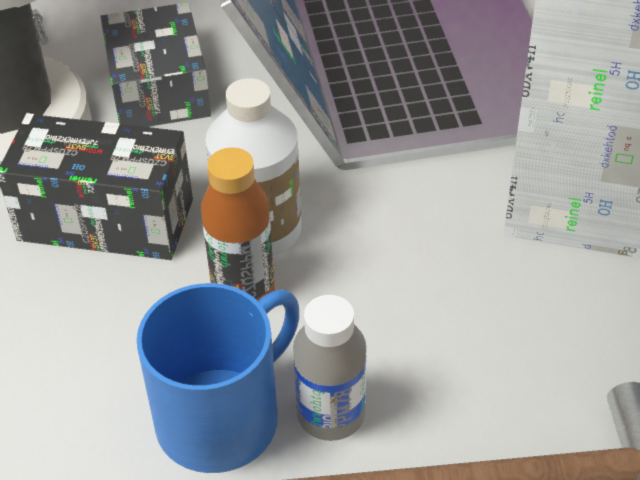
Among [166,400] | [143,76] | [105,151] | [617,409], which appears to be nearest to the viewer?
[166,400]

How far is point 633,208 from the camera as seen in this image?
0.861 metres

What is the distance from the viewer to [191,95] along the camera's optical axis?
0.988 meters

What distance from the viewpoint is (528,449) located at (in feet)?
2.587

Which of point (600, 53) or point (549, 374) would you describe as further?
point (549, 374)

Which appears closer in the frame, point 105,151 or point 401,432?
point 401,432

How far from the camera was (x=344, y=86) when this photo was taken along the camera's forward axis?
101.3 cm

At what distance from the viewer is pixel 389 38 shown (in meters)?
1.054

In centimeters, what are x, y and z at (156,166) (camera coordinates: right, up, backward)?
(-11.6, 5.2, -86.6)

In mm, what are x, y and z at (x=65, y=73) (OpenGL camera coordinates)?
(-208, 136, -997)

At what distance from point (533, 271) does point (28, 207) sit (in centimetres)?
37.2

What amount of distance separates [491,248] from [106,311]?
0.286 m

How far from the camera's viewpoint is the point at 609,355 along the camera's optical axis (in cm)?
83.8

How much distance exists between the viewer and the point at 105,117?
1012mm

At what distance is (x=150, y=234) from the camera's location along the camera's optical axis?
0.885 metres

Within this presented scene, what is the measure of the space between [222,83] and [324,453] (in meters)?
0.379

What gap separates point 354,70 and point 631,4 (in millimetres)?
329
